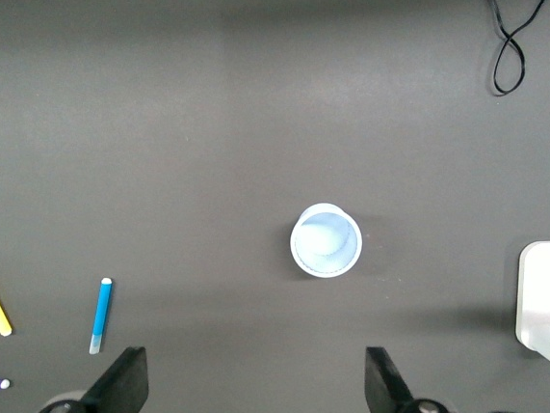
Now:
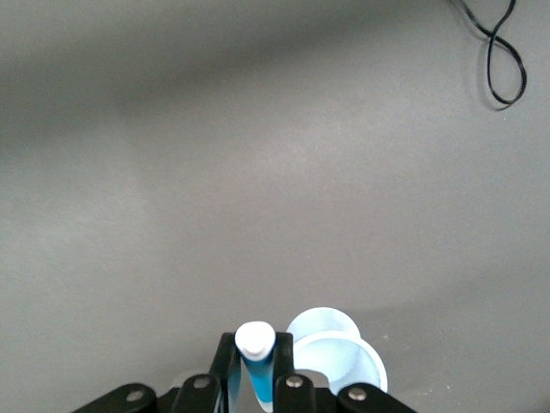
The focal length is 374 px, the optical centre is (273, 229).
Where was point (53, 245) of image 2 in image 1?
[153, 113]
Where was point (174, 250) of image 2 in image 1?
[238, 138]
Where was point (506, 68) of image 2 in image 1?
[511, 65]
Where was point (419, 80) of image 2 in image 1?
[445, 58]
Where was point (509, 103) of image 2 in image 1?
[504, 93]
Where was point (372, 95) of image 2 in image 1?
[408, 60]
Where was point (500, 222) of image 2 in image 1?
[470, 177]
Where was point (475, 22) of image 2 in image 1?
[500, 24]
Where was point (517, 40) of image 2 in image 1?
[527, 45]
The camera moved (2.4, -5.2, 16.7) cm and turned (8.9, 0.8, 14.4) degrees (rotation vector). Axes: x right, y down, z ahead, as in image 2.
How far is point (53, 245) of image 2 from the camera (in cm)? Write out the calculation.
In image 1: (153, 113)
Lens distortion: small
Without the rotation = (153, 113) rotated by (-8.9, -0.8, -14.4) degrees = (133, 206)
Parallax in x = 133 - 53 = 80 px
Pixels from centre = 133 - 273 = -140 px
Depth = (focal length * move right - pixels from centre * move ahead) / parallax = (374 * 2.4 - (-140) * 16.7) / 80 = (897.6 - (-2338)) / 80 = 3235.6 / 80 = 40.4 cm
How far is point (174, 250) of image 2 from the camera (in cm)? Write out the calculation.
In image 1: (238, 138)
Lens distortion: small
Without the rotation = (238, 138) rotated by (-8.9, -0.8, -14.4) degrees = (220, 209)
Parallax in x = 220 - 174 = 46 px
Pixels from centre = 220 - 273 = -53 px
Depth = (focal length * move right - pixels from centre * move ahead) / parallax = (374 * 2.4 - (-53) * 16.7) / 46 = (897.6 - (-885.1)) / 46 = 1782.7 / 46 = 38.8 cm
